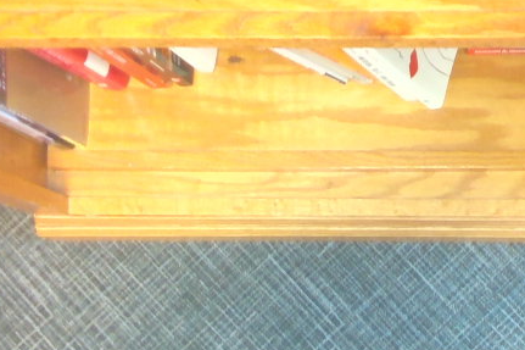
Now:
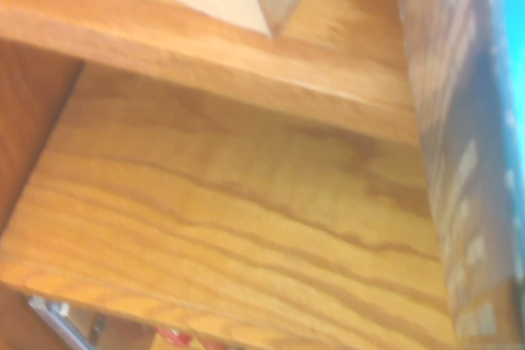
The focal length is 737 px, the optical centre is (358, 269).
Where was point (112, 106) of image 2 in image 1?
out of view
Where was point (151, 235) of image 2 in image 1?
out of view
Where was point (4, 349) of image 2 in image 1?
out of view
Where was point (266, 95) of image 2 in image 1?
out of view
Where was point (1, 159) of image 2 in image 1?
out of view
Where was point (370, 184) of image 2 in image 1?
out of view
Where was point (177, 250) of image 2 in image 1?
out of view
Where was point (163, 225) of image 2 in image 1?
out of view
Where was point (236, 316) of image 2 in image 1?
[100, 7]
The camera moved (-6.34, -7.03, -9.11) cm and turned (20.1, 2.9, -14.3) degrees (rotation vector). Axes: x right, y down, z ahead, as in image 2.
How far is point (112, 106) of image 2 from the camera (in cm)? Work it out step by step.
Match in image 1: out of view, so can't triangulate
Depth by eye ≈ 63.8 cm
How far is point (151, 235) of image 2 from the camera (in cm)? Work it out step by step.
Match in image 1: out of view, so can't triangulate
Depth by eye ≈ 59.7 cm
